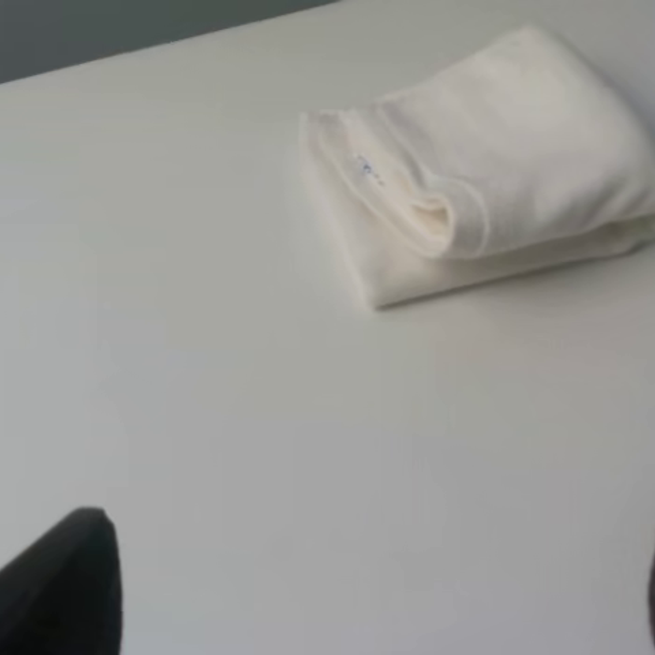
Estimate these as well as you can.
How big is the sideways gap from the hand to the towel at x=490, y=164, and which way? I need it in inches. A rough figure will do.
right 3
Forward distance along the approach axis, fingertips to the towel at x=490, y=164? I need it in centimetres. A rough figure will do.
40
